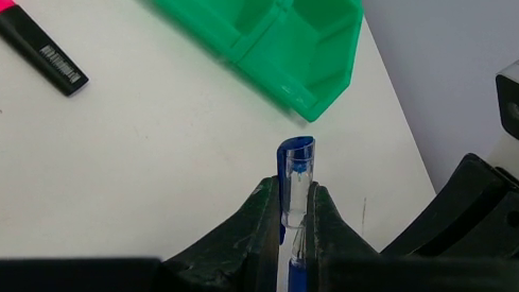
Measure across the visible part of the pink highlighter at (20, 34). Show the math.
True span ≈ 2.4 cm
Endpoints: (11, 45), (33, 21)
Span in pixels = √((33 - 11)² + (45 - 21)²) = 33 px
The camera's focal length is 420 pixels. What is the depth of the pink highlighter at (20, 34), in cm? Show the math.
Distance from the camera = focal length × true span / span in pixels = 420 × 2.4 / 33 = 30.5 cm
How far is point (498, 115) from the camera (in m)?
0.698
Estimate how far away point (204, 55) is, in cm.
44.9
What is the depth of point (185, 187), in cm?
38.5
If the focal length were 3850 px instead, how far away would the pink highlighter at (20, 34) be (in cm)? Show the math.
Distance from the camera = focal length × true span / span in pixels = 3850 × 2.4 / 33 = 280.0 cm
